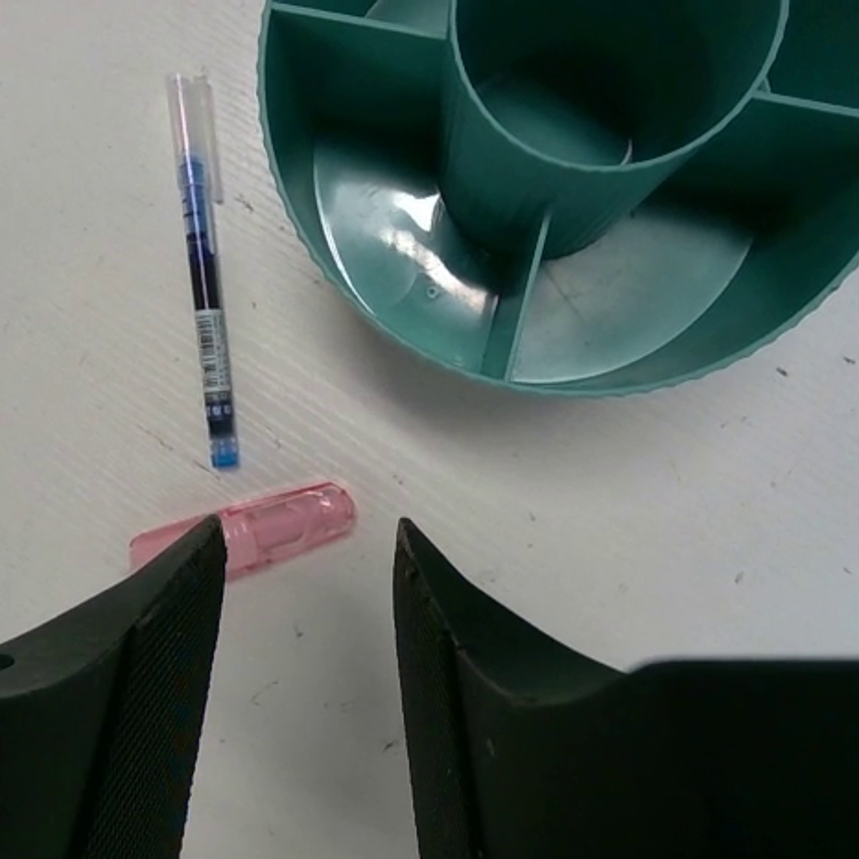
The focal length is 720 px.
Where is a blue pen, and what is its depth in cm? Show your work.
Position in the image: (192, 109)
Endpoints: (188, 78), (228, 467)
Size in the image = √((228 − 188)² + (467 − 78)²) = 391 px
Real size ≈ 14.3 cm
Distance from the camera = focal length × real size / size in the image = 720 × 14.3 / 391 = 26.3 cm
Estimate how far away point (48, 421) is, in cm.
27.9
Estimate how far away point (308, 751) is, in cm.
27.9
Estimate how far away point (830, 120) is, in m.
0.15
